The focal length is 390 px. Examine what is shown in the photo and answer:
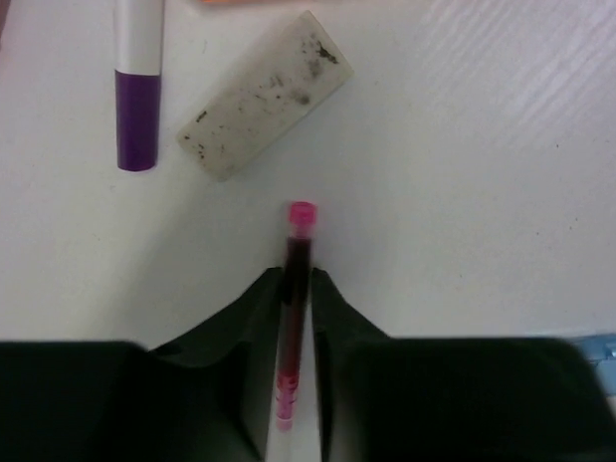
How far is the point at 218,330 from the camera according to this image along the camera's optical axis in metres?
0.087

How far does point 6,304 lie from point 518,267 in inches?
8.17

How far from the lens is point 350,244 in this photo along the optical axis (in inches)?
5.57

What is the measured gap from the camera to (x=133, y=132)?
0.402 ft

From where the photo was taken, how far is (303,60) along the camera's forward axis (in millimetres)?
108

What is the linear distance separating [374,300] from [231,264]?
0.187ft

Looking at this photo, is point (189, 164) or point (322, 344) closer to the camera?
point (322, 344)

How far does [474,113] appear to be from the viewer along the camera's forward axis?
0.119 meters

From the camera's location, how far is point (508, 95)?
0.380 feet

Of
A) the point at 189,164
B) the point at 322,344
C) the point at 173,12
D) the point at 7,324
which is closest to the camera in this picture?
the point at 322,344

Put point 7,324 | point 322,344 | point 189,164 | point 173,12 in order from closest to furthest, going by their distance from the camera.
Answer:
1. point 322,344
2. point 173,12
3. point 189,164
4. point 7,324

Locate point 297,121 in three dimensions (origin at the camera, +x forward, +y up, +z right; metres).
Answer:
(0.117, 0.033, -0.003)

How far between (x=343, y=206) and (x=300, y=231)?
0.017 meters

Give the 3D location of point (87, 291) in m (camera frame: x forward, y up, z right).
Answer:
(0.159, -0.025, -0.090)

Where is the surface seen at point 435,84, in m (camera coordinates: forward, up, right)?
(0.116, 0.044, 0.038)

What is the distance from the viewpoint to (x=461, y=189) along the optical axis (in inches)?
5.11

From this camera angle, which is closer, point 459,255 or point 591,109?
point 591,109

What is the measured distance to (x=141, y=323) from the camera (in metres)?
0.165

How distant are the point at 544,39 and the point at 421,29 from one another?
0.035 m

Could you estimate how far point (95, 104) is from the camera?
0.410ft

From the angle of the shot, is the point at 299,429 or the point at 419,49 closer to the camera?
the point at 419,49

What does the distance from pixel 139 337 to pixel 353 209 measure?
10.9cm

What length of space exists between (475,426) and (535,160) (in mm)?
118
